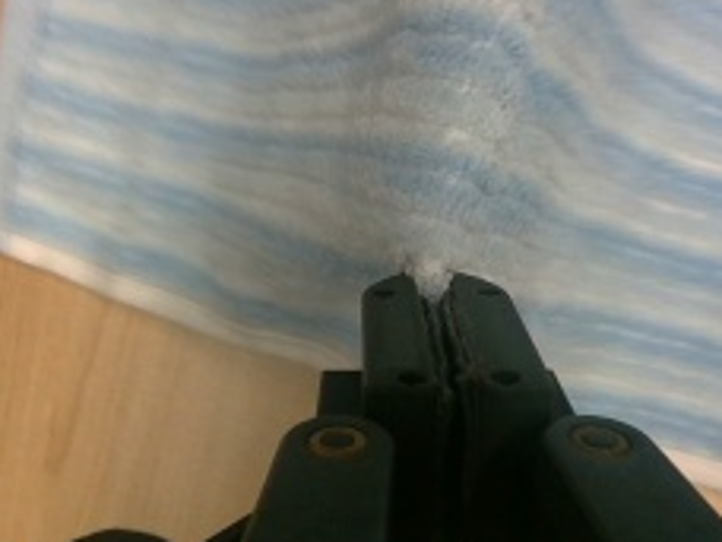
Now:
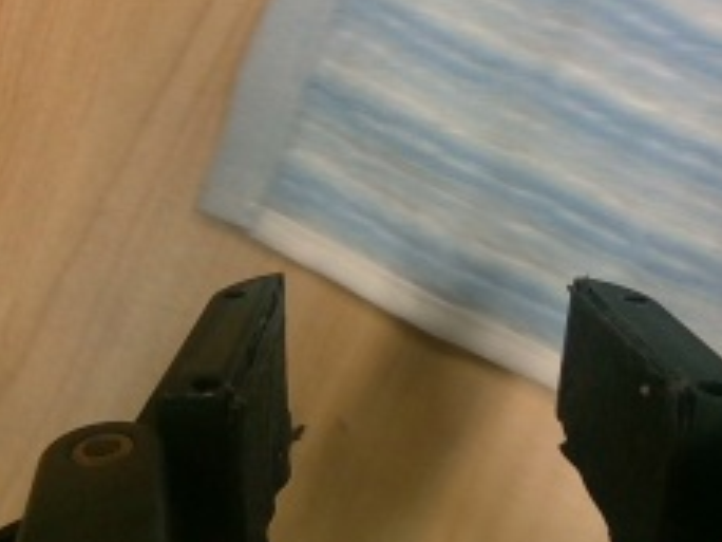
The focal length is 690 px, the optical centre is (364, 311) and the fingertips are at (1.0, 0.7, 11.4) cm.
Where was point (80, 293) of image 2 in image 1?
[97, 395]
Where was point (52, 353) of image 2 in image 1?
[86, 440]
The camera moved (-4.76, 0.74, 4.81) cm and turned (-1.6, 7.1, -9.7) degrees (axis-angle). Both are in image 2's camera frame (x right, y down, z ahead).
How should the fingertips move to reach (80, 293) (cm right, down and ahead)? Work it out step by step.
Same point in image 1: (97, 395)
Lens distortion: small
Without the rotation = (97, 395) rotated by (1.6, -7.1, 9.7) degrees = (-15, 324)
Parallax in x = -15 − 80 = -95 px
Pixels from centre = -15 − 364 = -379 px
Depth = (focal length × move right − pixels from centre × move ahead) ÷ parallax = (690 × (-4.76) − (-379) × 4.81) ÷ (-95) = (-3284.4 − (-1822.99)) ÷ (-95) = -1461.41 ÷ (-95) = 15.4 cm
Right of the camera = (x − centre x) × depth ÷ focal length = (80 − 364) × 15.4 ÷ 690 = -6.3 cm
Down from the camera = (y − centre y) × depth ÷ focal length = (293 − 311) × 15.4 ÷ 690 = -0.4 cm
Offset = (right, down, depth) − fingertips = (-6.3, -0.4, 15.4) − (1.0, 0.7, 11.4) = (-7.3, -1.1, 4.0) cm
Between the fingers? no
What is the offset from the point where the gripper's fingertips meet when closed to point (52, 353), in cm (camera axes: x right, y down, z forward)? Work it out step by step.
Same point in image 1: (86, 440)
Lens distortion: small
Without the rotation = (86, 440) rotated by (1.6, -7.1, 9.7) degrees = (-35, 369)
Parallax in x = -35 − 52 = -87 px
Pixels from centre = -35 − 364 = -399 px
Depth = (focal length × move right − pixels from centre × move ahead) ÷ parallax = (690 × (-4.76) − (-399) × 4.81) ÷ (-87) = (-3284.4 − (-1919.19)) ÷ (-87) = -1365.21 ÷ (-87) = 15.7 cm
Right of the camera = (x − centre x) × depth ÷ focal length = (52 − 364) × 15.7 ÷ 690 = -7.1 cm
Down from the camera = (y − centre y) × depth ÷ focal length = (353 − 311) × 15.7 ÷ 690 = 1.0 cm
Offset = (right, down, depth) − fingertips = (-7.1, 1.0, 15.7) − (1.0, 0.7, 11.4) = (-8.1, 0.3, 4.3) cm
Between the fingers? no
